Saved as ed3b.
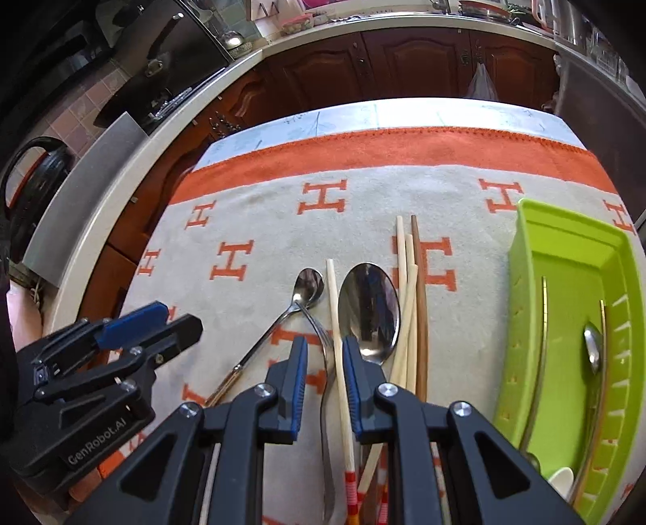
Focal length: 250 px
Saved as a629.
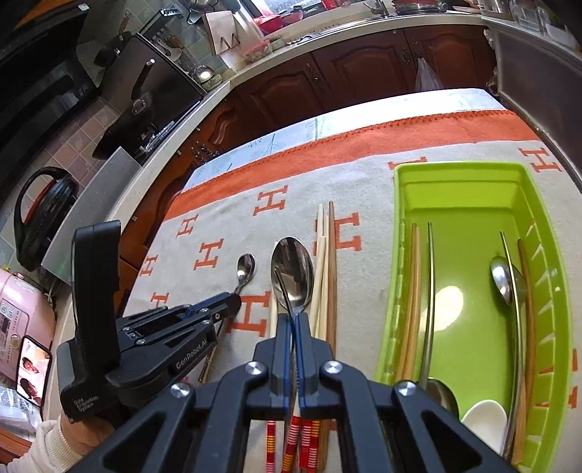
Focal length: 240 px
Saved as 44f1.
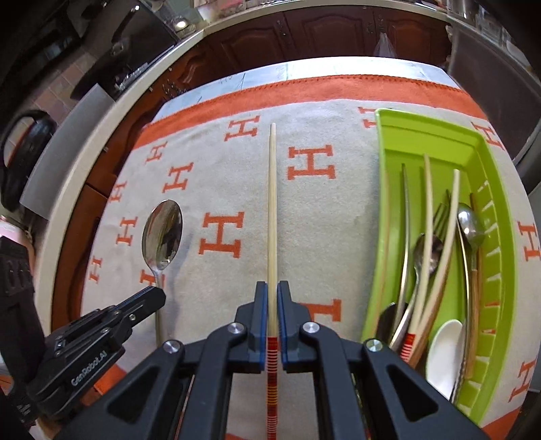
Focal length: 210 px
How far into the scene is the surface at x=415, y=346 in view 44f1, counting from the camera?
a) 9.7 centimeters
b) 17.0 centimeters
a
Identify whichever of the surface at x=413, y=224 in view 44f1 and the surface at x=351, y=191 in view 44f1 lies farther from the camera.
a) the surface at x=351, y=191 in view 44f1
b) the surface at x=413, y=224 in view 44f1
a
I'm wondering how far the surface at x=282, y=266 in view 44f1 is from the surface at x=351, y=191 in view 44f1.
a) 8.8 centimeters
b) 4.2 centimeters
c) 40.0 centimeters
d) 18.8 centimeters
a
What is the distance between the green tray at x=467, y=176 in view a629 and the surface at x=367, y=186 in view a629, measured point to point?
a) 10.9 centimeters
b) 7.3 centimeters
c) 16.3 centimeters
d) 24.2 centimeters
a
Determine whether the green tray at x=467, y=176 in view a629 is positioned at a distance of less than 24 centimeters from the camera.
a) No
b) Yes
b
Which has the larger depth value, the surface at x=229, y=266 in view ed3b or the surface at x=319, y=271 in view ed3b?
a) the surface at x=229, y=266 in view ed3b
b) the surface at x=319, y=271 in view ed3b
a
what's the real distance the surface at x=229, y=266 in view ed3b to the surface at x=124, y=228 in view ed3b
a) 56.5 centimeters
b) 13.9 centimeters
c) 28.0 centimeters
c
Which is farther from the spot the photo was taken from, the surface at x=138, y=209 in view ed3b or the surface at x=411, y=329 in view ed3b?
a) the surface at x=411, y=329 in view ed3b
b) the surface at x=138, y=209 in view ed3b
b
